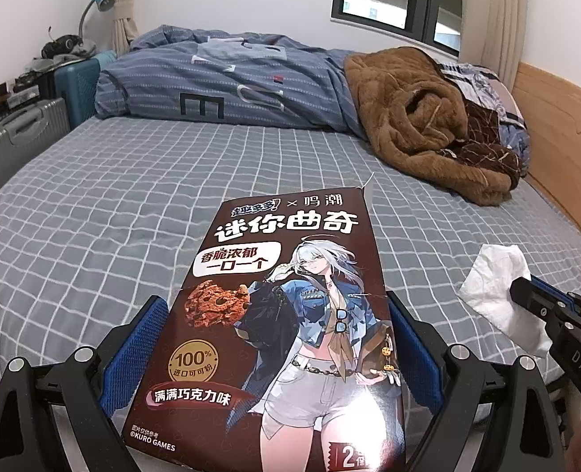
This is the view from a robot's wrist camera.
> What's the distance to point column 108, row 381 from the camera position, in millimeters? A rough figure will do.
59
> depth of point column 401, row 156
Measure in millimeters. A rough figure will do.
741
> Using depth, how far is point column 378, row 312 from point column 89, row 270, in millimeters? A rough figure will do.
378
> Point column 195, row 353 or point column 89, row 270: which one is farther away from the camera?
point column 89, row 270
> Is point column 325, row 124 farther from the camera than point column 378, row 312? Return a boolean.
True
